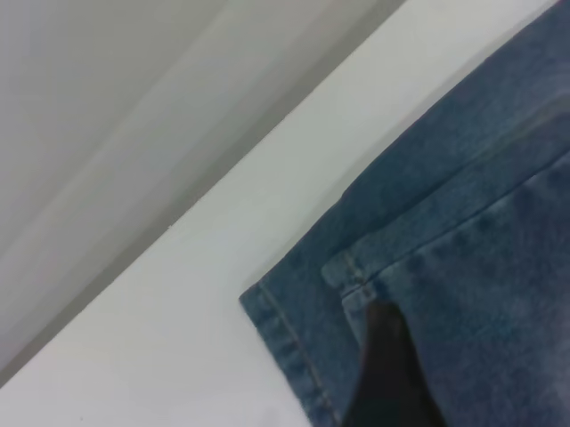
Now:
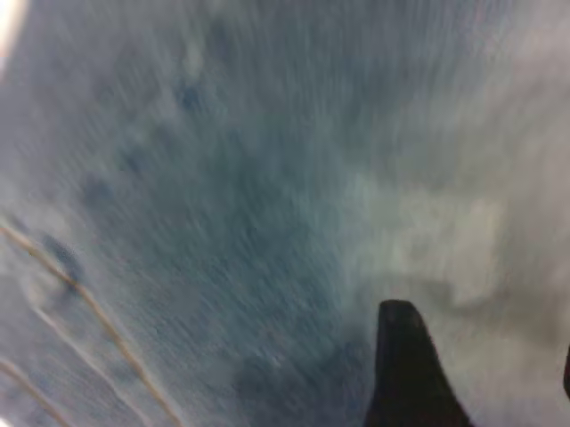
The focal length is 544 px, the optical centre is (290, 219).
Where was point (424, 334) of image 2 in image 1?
on the gripper
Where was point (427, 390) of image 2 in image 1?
on the gripper
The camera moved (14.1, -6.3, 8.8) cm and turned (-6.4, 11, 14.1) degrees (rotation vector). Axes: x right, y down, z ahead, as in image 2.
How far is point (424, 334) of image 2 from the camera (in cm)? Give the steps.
Same point in image 1: it moves with the camera, so can't triangulate
Depth by eye ≈ 10.7 cm
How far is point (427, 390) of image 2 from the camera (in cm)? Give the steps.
Same point in image 1: it moves with the camera, so can't triangulate
Depth by eye ≈ 8.8 cm
